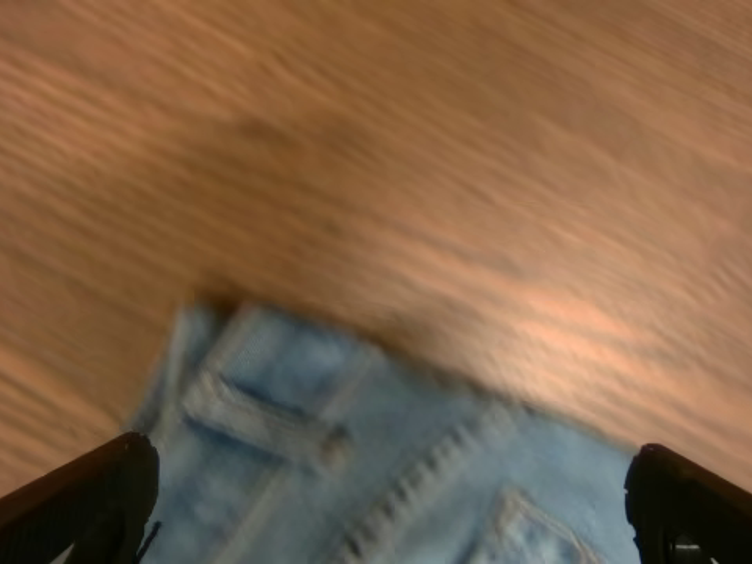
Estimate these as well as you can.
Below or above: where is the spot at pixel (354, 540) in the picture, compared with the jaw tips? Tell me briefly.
In the picture, the spot at pixel (354, 540) is below the jaw tips.
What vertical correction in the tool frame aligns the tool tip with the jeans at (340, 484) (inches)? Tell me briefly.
Move 3.1 inches down.
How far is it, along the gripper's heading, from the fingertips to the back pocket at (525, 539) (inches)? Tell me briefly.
Something like 2.4 inches.
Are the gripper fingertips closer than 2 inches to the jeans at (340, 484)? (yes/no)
No.
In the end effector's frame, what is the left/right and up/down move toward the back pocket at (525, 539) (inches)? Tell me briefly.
The offset is 2.0 inches right and 4.1 inches down.
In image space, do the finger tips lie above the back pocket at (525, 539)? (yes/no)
Yes.
